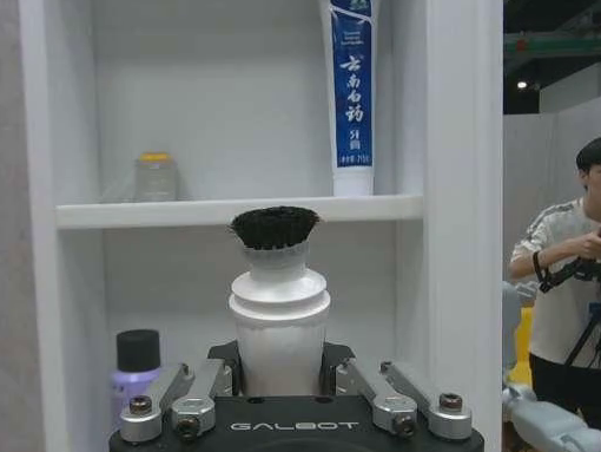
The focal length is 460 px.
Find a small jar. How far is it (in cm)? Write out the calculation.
Pixel: (154, 166)
Edge pixels: (136, 177), (176, 177)
Apparent size = 176 - 136 = 40 px
True size ~ 3.2 cm
Distance from the camera = focal length * true size / apparent size = 460 * 3.2 / 40 = 36.8 cm
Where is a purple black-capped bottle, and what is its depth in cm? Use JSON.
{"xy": [139, 360], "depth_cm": 35.4}
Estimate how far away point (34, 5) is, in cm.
31.2
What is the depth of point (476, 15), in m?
0.294
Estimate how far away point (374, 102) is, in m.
0.362
